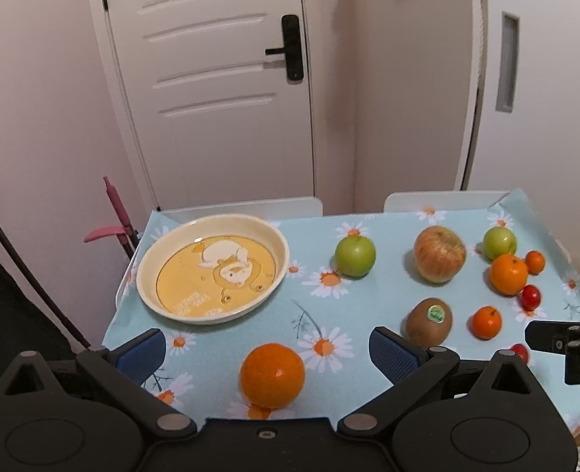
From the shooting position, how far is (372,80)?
972mm

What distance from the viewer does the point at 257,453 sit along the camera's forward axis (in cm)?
4.9

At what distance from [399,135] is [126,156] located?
113.1cm

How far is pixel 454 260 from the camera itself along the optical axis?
0.348 meters

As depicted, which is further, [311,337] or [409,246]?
[409,246]

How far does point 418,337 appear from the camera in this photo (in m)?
0.297

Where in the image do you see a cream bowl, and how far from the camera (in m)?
(212, 269), 0.424 m

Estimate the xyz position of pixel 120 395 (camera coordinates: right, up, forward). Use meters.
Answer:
(-0.042, -0.039, 0.063)

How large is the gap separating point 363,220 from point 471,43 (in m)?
0.380

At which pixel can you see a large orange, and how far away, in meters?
(273, 376), 0.253 meters

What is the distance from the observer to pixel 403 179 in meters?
0.863

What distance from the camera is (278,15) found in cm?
99.8

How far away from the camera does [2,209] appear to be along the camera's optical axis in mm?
529

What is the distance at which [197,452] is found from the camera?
4.8 centimetres

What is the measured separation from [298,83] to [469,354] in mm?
1161

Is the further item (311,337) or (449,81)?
(449,81)

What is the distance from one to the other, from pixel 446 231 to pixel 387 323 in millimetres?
145

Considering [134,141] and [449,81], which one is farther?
[134,141]

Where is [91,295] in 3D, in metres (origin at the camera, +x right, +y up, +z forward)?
(-0.681, -0.197, 0.919)
